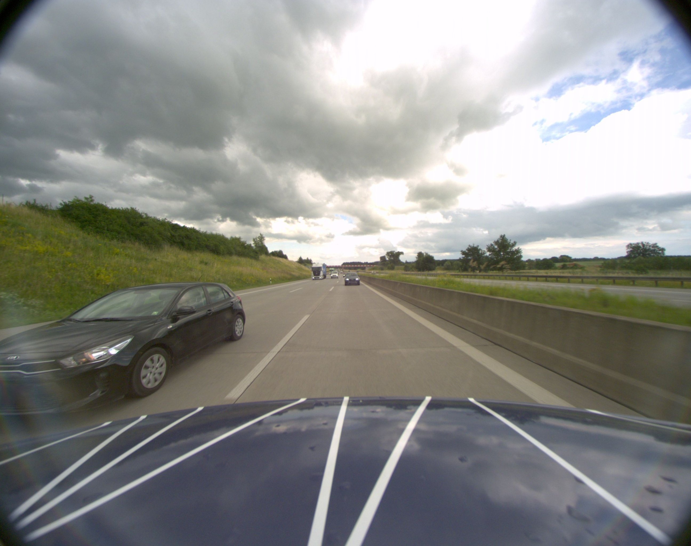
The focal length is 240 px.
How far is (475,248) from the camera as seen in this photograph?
63.3 meters

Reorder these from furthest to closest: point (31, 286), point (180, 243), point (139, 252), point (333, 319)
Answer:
point (180, 243)
point (139, 252)
point (31, 286)
point (333, 319)

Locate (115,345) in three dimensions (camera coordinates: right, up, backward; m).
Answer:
(-2.91, -0.88, -3.05)

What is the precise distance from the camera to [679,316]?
3658 millimetres

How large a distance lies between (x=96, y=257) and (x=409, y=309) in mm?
27356

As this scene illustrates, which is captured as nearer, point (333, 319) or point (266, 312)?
point (333, 319)

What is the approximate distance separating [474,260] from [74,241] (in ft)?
241

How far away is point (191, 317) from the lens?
3986 mm

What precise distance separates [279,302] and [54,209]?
104 ft

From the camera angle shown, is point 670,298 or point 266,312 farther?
point 670,298

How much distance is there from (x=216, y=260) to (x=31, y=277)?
28.5 meters

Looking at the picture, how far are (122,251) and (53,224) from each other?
6148 mm

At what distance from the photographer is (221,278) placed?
32.7 metres

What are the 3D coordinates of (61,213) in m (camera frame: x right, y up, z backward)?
(-30.29, 6.63, -25.74)

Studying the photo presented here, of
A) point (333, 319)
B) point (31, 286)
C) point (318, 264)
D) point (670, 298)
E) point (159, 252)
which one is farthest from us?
point (318, 264)

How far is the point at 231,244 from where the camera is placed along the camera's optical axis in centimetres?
5877

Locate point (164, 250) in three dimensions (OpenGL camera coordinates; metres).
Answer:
(-24.60, 3.35, -32.69)

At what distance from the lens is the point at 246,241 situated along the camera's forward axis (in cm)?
6970

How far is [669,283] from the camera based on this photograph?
18.9 metres

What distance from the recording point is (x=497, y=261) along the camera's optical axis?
5316 cm

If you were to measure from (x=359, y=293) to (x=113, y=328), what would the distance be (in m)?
15.4

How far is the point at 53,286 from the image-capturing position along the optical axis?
47.7ft
